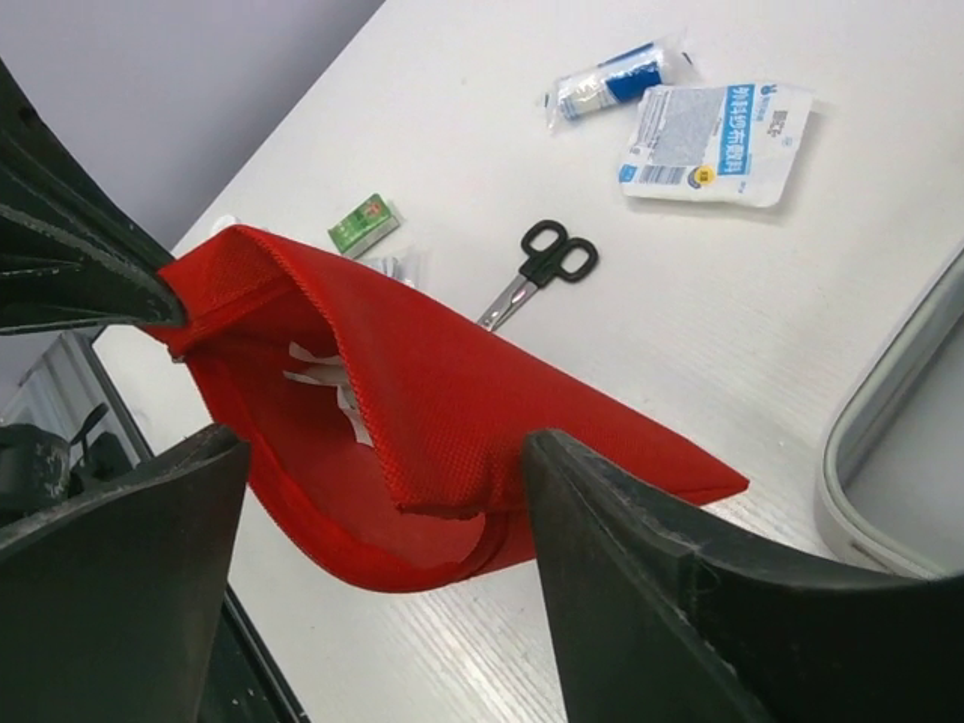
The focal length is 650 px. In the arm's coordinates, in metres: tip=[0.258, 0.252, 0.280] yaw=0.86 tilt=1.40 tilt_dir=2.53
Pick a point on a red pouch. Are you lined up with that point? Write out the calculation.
Red pouch: at (428, 368)
Going straight down, the gripper lands at: (634, 597)
Gap right in the image ≈ 0.012 m, ignoring height (the point only appears left of the landing spot because of the viewpoint)
Gap up in the image ≈ 0.014 m
Image right, in the arm's axes = (cos(yaw), sin(yaw)) = (cos(0.86), sin(0.86)) = (0.652, 0.758)
Image up, in the arm's axes = (-sin(yaw), cos(yaw)) = (-0.758, 0.652)
Move = gap right · image right + gap up · image up = 0.012 · (0.652, 0.758) + 0.014 · (-0.758, 0.652) = (-0.003, 0.018) m
Goal = tip + move = (0.258, 0.252) + (-0.003, 0.018) = (0.255, 0.270) m
Length of the move = √((-0.003)² + 0.018²) = 0.018 m
Lined up (within 0.02 m)? 0.018 < 0.02, so yes
